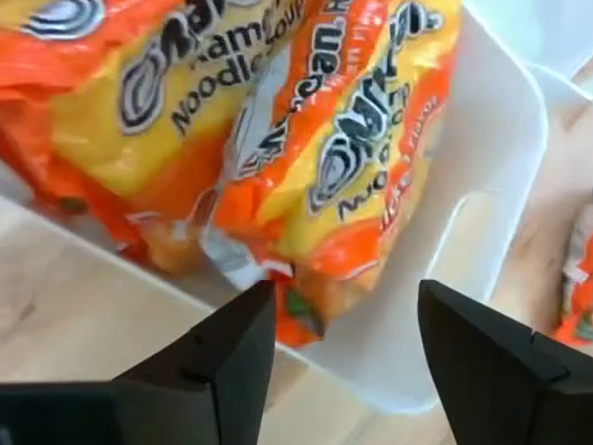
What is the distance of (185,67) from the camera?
0.360 ft

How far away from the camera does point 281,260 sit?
117 mm

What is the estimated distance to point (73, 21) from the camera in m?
0.091

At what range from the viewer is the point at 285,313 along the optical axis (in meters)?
0.138

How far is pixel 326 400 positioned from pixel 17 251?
6.16 inches

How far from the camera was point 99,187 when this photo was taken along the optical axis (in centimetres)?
10.6

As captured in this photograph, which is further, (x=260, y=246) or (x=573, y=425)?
(x=260, y=246)

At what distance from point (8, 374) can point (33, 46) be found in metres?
0.130

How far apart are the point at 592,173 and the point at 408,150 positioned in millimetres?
262

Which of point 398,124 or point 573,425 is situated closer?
point 573,425

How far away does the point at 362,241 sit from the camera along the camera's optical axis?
0.120m

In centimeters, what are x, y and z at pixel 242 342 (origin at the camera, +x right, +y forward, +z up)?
(-0.9, 7.2, -2.1)

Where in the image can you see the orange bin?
[478, 186]

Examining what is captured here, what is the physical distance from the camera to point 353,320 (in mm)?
220

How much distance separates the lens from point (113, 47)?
0.094 m

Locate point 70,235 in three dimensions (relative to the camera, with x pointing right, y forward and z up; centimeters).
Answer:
(-9.2, 17.0, -0.5)

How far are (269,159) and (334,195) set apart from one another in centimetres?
2.1

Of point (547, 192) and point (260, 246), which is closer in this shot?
point (260, 246)
